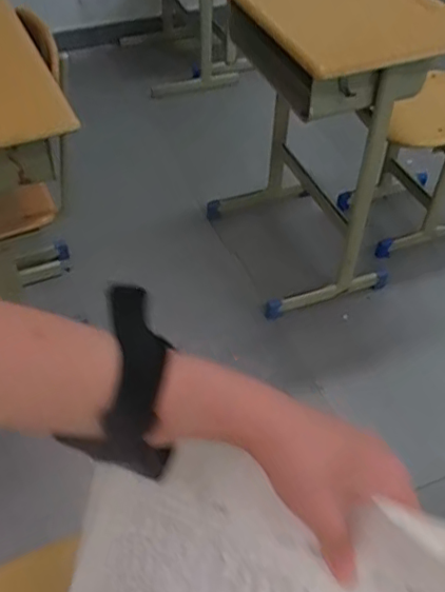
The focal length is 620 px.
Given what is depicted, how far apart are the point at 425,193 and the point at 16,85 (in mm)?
1529

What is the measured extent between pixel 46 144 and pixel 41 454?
70.7 centimetres

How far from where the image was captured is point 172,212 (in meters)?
2.034

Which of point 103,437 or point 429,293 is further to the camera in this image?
point 429,293

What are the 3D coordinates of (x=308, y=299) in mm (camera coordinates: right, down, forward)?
(249, 12, 1810)

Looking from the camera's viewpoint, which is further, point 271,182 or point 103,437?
point 271,182

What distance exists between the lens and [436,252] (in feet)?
6.560

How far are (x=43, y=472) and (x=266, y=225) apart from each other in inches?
45.94

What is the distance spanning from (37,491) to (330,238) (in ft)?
4.551

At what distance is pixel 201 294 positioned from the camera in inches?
88.94

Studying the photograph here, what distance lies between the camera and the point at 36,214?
136.0 centimetres

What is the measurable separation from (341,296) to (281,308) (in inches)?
7.52

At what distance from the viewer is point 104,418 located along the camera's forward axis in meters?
0.322

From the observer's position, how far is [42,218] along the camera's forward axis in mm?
1396

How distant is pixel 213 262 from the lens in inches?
86.92

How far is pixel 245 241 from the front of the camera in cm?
221.5

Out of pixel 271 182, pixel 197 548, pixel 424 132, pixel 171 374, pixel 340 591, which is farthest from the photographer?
pixel 271 182

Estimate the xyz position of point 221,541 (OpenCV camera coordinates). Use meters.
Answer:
(0.000, 0.158, 0.393)

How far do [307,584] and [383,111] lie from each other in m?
1.274

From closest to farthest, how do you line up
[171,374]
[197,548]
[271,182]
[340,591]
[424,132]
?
[171,374] → [340,591] → [197,548] → [424,132] → [271,182]

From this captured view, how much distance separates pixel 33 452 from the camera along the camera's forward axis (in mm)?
1412

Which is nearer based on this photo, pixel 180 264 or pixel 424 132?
pixel 424 132

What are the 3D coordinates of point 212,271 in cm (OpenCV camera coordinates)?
(-3.6, -8.7, 222.8)
